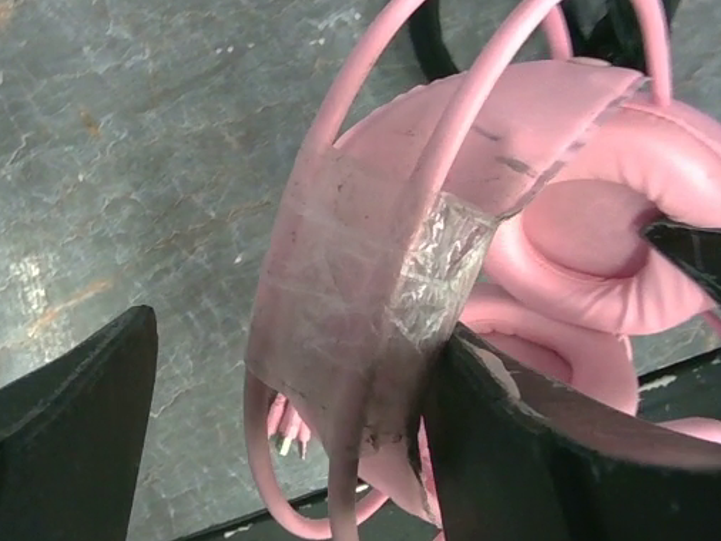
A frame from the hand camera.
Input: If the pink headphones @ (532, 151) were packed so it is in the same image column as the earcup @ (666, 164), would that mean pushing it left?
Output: no
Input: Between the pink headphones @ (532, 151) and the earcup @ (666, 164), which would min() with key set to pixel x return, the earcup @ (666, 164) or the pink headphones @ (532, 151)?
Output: the pink headphones
